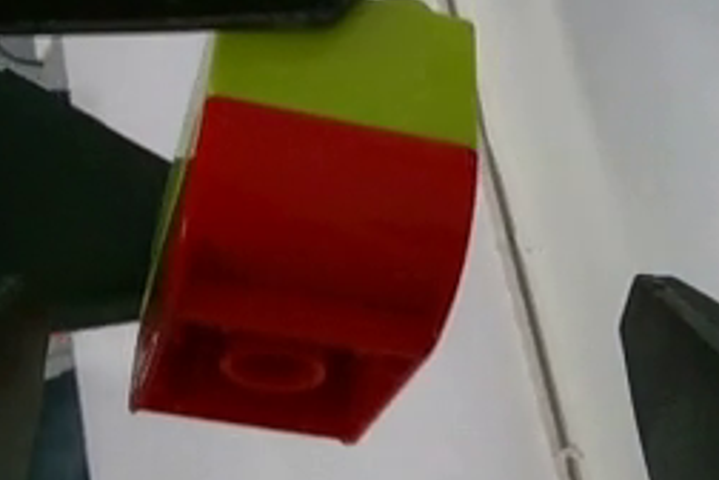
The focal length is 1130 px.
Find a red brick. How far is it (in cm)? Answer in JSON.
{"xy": [292, 255], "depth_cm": 12.2}
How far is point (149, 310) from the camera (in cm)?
14.5
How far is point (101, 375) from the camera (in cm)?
82.5
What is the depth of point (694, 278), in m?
0.292
